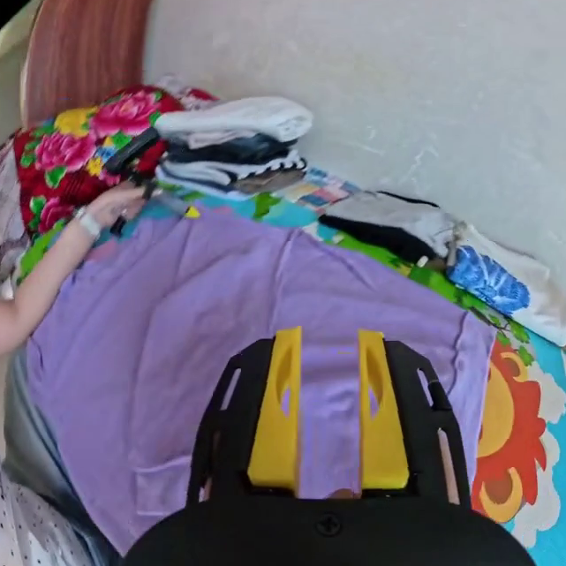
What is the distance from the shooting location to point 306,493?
20.4 centimetres

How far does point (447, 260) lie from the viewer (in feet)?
1.902

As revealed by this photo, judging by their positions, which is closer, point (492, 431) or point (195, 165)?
point (492, 431)

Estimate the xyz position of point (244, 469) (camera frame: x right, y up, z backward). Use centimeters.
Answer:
(-1.3, -4.9, -5.5)

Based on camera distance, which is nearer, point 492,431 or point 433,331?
point 492,431

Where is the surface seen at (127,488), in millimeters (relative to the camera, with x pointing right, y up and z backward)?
(-197, -220, -197)

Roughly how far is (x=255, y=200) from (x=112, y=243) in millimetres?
410

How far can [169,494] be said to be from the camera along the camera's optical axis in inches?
7.56

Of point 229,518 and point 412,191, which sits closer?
point 229,518

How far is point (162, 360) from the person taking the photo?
316 mm

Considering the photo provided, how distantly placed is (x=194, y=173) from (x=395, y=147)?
660mm

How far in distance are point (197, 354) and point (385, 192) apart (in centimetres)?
82.5

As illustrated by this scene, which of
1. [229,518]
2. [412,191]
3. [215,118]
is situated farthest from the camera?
[412,191]

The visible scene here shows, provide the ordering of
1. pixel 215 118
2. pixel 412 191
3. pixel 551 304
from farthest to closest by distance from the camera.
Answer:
1. pixel 412 191
2. pixel 215 118
3. pixel 551 304

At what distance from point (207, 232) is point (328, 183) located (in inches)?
22.29

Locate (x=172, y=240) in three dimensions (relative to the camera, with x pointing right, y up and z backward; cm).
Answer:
(-24.9, 10.0, -54.5)

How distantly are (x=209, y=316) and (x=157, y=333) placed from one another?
0.276 ft

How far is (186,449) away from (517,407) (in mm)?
519

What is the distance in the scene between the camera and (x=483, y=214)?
25.97 inches

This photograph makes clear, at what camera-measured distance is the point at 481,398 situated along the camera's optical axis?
0.272m

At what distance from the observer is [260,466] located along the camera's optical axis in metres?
0.055

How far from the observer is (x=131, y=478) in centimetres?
20.6

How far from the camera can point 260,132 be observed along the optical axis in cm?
65.1
